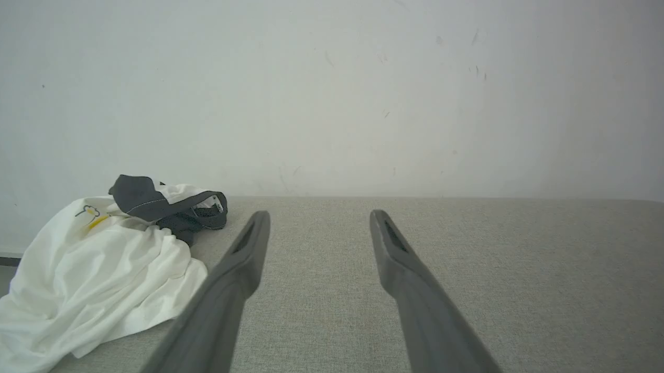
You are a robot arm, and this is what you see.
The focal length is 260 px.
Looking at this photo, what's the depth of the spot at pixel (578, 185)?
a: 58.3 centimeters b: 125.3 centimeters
a
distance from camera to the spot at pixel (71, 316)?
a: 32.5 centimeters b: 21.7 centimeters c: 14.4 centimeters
b
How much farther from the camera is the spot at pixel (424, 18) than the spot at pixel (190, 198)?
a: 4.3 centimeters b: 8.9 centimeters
b
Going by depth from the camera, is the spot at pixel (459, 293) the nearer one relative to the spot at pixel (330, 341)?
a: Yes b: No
b
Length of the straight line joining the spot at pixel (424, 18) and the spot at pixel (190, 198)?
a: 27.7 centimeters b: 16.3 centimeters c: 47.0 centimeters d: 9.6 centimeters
c
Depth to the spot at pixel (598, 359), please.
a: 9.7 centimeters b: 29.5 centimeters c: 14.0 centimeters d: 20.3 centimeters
d
